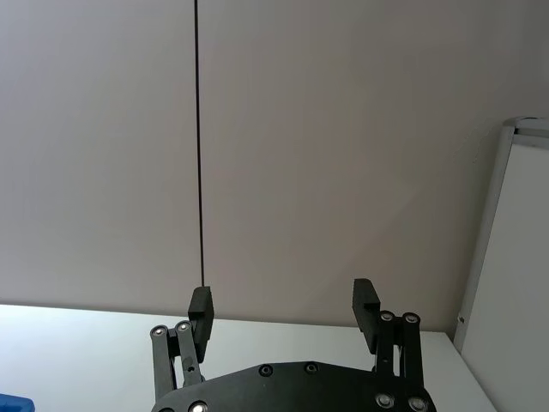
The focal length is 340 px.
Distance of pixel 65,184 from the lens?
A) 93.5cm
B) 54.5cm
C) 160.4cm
B)
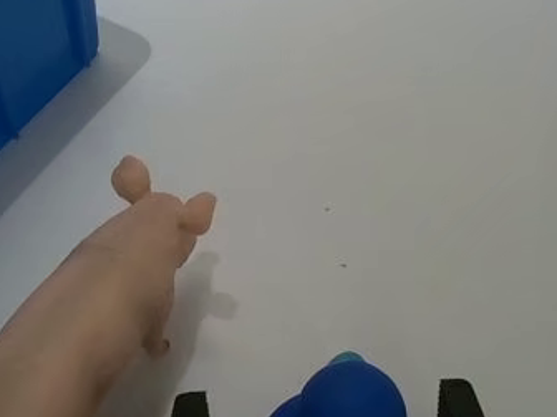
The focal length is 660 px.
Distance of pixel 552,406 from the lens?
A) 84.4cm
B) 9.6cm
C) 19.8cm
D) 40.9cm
C)
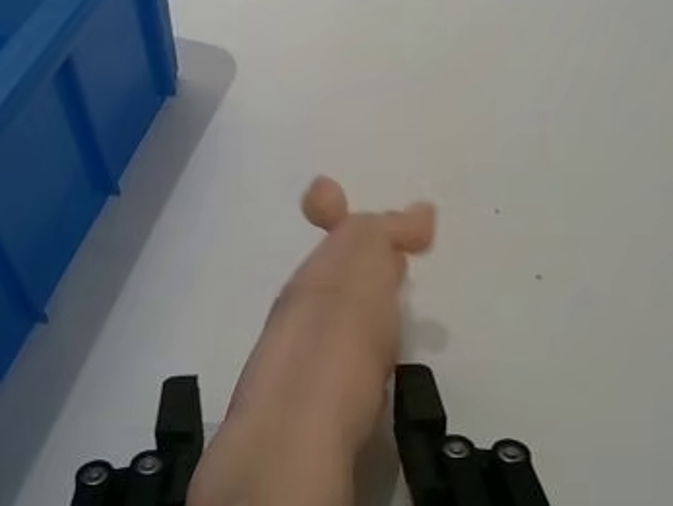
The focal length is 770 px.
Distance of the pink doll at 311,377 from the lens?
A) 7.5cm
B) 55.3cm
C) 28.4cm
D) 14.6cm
D)
